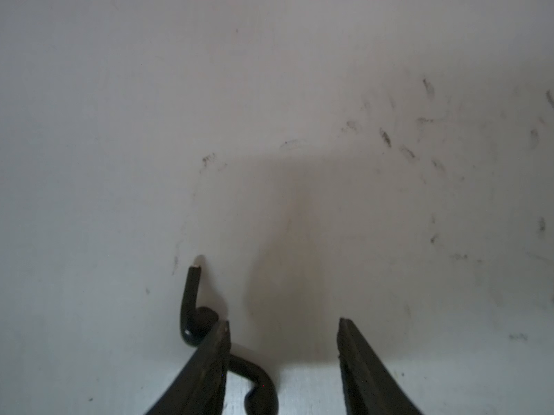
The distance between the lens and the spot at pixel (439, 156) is 4.8in.
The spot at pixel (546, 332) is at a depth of 4.4in.
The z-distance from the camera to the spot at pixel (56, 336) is 4.5in.
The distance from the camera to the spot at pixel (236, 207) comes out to 4.7in.
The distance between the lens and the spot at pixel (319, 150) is 4.8in.
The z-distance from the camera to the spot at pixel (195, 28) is 5.2in.
